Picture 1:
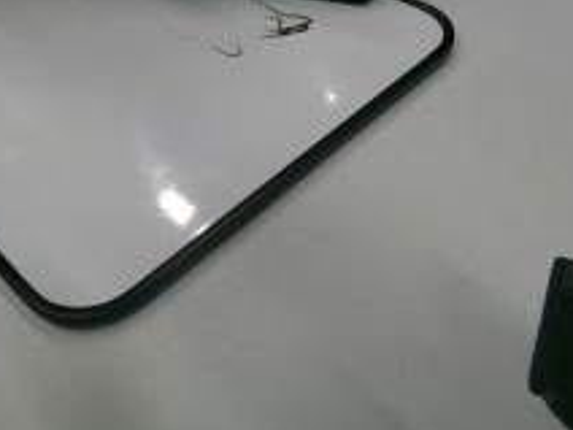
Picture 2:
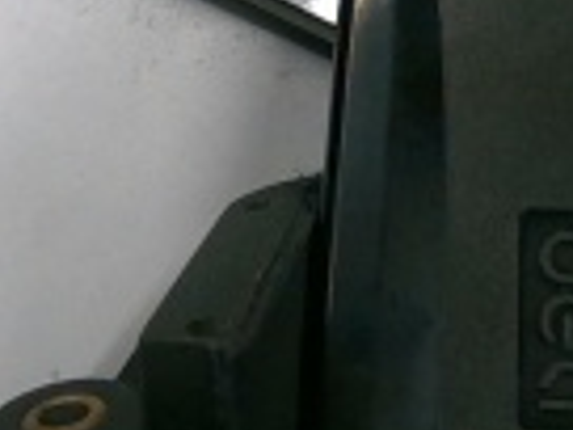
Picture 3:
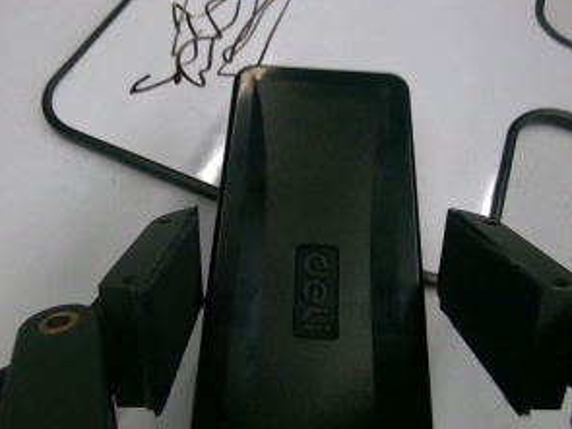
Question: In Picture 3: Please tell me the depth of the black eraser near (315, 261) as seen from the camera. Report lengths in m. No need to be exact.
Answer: That's 0.09 metres.

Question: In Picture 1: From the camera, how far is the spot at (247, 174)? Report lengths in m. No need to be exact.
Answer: Roughly 0.16 metres.

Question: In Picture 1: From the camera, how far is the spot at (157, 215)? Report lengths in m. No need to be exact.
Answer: 0.16 metres.

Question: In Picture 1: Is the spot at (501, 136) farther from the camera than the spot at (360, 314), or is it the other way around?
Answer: The spot at (501, 136) is the more distant one.

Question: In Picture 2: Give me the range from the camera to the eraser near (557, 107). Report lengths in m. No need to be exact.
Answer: Its depth is about 0.08 metres.

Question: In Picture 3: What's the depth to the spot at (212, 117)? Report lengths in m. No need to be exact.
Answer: Approximately 0.15 metres.

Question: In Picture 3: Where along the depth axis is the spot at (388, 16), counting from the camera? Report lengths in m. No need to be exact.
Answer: 0.18 metres or so.

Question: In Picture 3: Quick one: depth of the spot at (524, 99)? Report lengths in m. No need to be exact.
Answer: The spot at (524, 99) sits about 0.16 metres away.

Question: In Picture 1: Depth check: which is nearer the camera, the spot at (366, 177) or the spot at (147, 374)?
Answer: The closer one is the spot at (147, 374).

